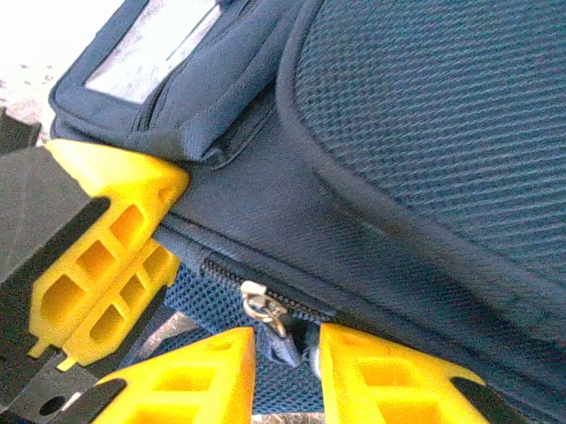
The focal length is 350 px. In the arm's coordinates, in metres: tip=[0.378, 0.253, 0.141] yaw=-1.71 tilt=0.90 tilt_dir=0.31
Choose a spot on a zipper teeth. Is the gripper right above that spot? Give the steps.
Zipper teeth: at (210, 268)
Going straight down, the gripper lands at: (288, 342)
Offset right in the picture ≈ -0.016 m
Offset up in the picture ≈ 0.020 m
Picture right, in the arm's axes = (cos(yaw), sin(yaw)) = (cos(-1.71), sin(-1.71)) = (-0.139, -0.990)
Picture up, in the arm's axes = (-sin(yaw), cos(yaw)) = (0.990, -0.139)
Move = offset right × picture right + offset up × picture up = -0.016 × (-0.139, -0.990) + 0.020 × (0.990, -0.139) = (0.022, 0.013) m
Goal = tip + move = (0.378, 0.253) + (0.022, 0.013) = (0.400, 0.266) m
Distance to move = √(0.022² + 0.013²) = 0.026 m
Lined up (within 0.02 m)? 0.026 ≥ 0.02, so no
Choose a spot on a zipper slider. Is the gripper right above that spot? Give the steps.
Zipper slider: at (260, 306)
Going straight down, the gripper lands at: (288, 342)
Offset right in the picture ≈ -0.002 m
Offset up in the picture ≈ 0.010 m
Picture right, in the arm's axes = (cos(yaw), sin(yaw)) = (cos(-1.71), sin(-1.71)) = (-0.139, -0.990)
Picture up, in the arm's axes = (-sin(yaw), cos(yaw)) = (0.990, -0.139)
Move = offset right × picture right + offset up × picture up = -0.002 × (-0.139, -0.990) + 0.010 × (0.990, -0.139) = (0.010, 0.001) m
Goal = tip + move = (0.378, 0.253) + (0.010, 0.001) = (0.388, 0.254) m
Distance to move = √(0.010² + 0.001²) = 0.010 m
Lined up (within 0.02 m)? 0.010 < 0.02, so yes
